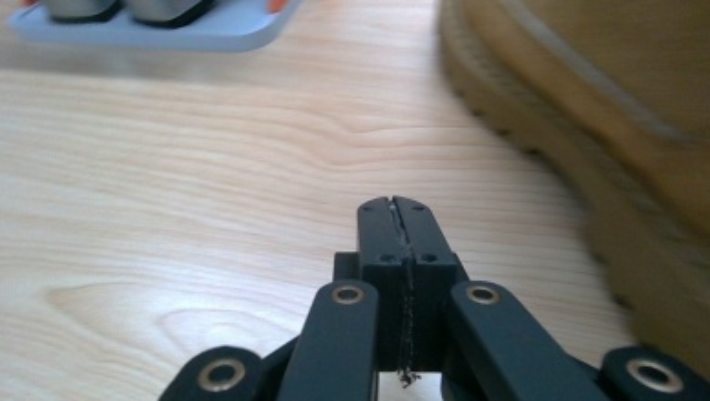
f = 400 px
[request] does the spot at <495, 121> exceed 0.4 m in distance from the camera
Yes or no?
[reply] no
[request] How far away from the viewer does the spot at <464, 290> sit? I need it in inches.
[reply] Estimated at 2.8 in.
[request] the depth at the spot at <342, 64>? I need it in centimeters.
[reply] Around 25.5 cm.
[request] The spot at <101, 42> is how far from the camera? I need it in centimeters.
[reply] About 30.9 cm from the camera.
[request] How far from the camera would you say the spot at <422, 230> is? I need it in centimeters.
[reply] About 9.1 cm.
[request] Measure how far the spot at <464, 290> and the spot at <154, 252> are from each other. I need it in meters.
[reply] 0.154 m or so.
